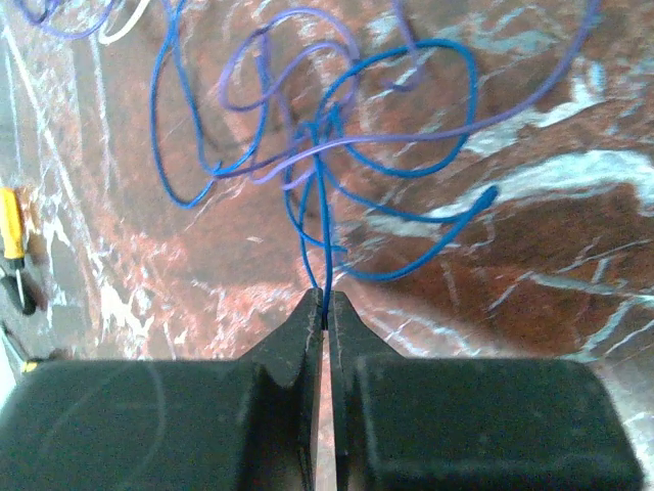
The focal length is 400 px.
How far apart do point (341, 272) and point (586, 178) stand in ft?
0.295

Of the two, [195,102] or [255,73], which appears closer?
[255,73]

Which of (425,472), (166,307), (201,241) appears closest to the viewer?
(425,472)

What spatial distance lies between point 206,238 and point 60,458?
0.193 metres

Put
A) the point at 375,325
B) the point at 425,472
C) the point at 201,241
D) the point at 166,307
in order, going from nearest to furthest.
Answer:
the point at 425,472 < the point at 375,325 < the point at 201,241 < the point at 166,307

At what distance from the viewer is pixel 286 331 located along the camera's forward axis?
102 mm

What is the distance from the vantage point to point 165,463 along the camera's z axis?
0.099 ft

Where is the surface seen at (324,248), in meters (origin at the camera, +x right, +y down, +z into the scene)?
(-0.002, 0.000, 0.164)

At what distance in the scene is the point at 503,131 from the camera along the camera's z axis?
0.373ft

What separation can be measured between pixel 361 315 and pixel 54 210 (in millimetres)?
330

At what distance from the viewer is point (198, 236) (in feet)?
0.727

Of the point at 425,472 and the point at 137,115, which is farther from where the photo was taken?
the point at 137,115

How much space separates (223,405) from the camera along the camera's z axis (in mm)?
33

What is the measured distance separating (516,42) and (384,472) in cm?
11.5

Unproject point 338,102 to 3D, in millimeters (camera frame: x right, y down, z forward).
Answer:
(3, -53, 146)

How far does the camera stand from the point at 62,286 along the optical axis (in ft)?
1.270

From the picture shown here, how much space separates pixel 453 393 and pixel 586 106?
0.099 meters

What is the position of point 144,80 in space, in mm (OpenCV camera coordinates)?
(-104, -94, 222)

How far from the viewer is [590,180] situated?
10.3 centimetres

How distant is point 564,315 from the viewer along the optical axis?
4.48 inches

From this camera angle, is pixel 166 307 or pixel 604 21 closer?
pixel 604 21

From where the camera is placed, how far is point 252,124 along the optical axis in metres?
0.176

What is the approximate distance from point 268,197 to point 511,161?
103 mm
